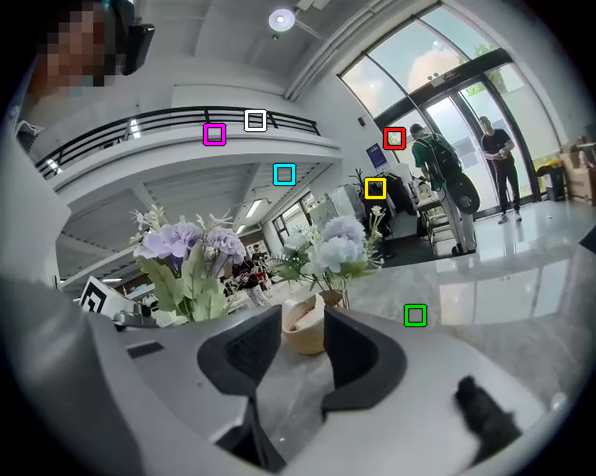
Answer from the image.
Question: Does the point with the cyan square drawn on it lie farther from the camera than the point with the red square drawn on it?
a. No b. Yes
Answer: b. Yes

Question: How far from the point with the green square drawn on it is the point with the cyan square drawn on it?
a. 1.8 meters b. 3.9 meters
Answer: b. 3.9 meters

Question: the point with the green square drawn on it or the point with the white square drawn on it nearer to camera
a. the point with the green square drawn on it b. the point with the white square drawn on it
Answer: a. the point with the green square drawn on it

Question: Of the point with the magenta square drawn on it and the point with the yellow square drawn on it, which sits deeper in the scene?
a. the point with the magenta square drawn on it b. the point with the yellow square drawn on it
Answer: b. the point with the yellow square drawn on it

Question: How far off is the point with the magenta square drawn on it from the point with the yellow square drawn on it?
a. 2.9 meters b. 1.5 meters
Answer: a. 2.9 meters

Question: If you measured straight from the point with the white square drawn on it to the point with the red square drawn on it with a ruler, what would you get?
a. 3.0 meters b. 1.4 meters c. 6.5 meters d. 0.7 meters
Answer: a. 3.0 meters

